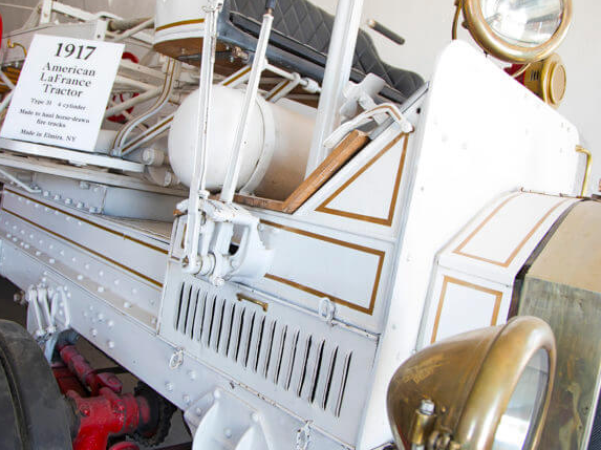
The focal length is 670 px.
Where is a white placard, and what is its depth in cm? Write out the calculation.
Position in the image: (62, 91)
Endpoints: (27, 141), (99, 41)
Size in the image = √((99 − 27)² + (141 − 41)²) = 123 px
True size ≈ 38.0 cm
Depth = focal length × true size / size in the image = 670 × 38.0 / 123 = 207.0 cm
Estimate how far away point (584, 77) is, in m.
2.95
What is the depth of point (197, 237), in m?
1.49
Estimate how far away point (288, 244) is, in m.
1.53
